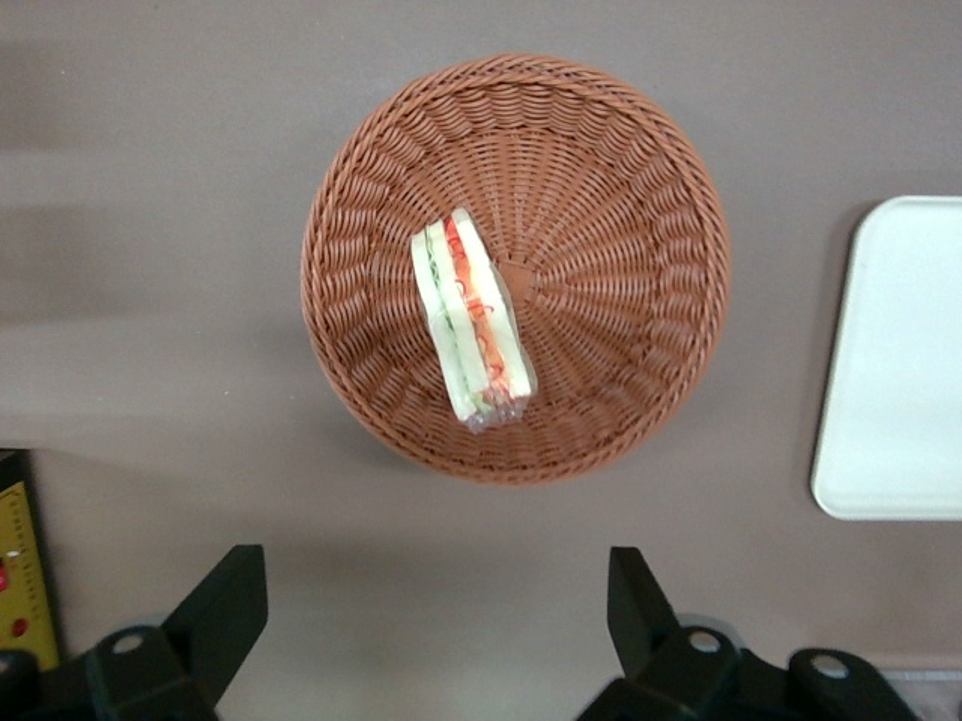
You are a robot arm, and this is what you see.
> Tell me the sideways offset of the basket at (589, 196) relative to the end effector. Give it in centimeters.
9.0 centimeters right.
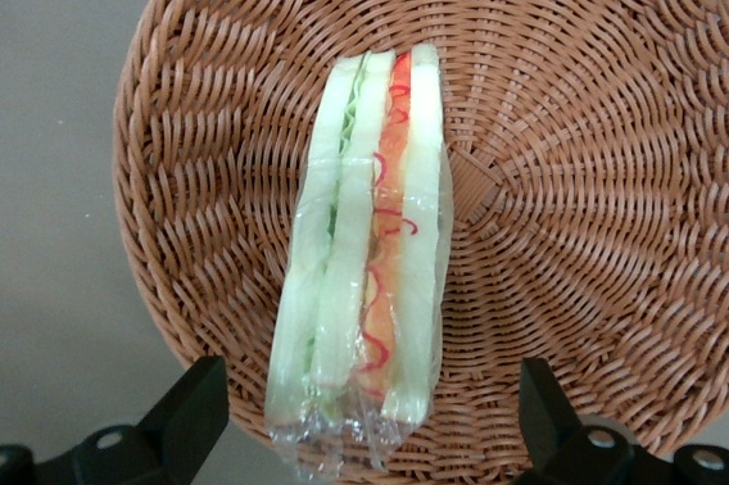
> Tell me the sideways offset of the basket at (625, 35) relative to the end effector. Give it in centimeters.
10.8 centimeters right.
